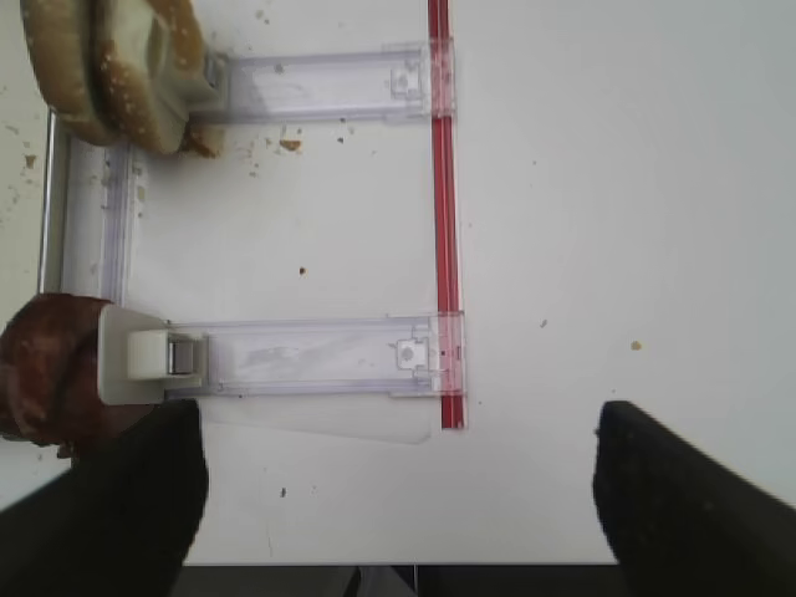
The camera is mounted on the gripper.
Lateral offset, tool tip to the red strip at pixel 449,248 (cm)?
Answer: Estimate: 2.5 centimeters to the right.
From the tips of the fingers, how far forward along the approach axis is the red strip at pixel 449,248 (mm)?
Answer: Approximately 180 millimeters.
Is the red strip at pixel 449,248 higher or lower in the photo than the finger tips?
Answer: The red strip at pixel 449,248 is higher in the photo.
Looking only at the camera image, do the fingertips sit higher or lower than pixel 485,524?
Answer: The fingertips are higher in the camera image.
